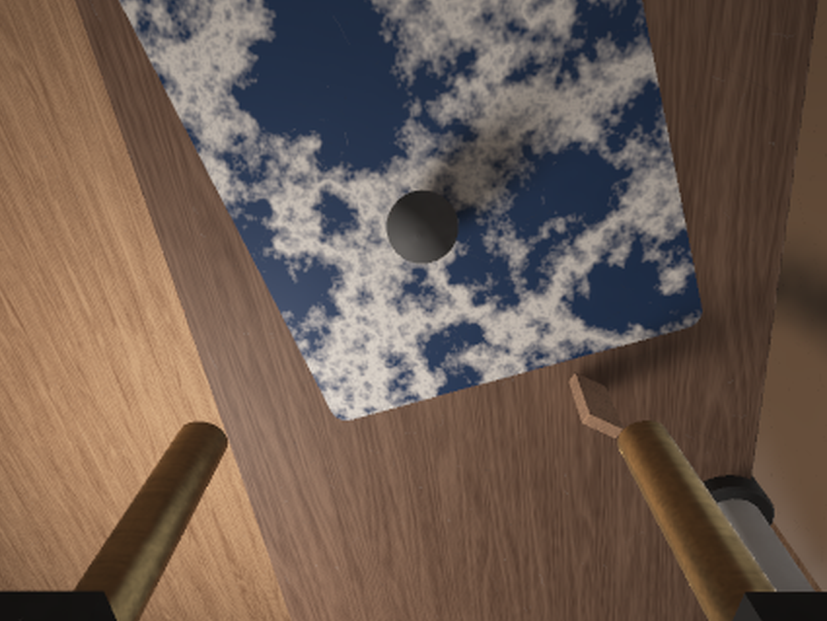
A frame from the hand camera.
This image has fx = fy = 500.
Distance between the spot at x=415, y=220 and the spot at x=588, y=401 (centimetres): 24 cm
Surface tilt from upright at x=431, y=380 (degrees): 90 deg
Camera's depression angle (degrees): 67 deg
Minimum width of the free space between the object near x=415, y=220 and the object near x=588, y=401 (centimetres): 20 cm
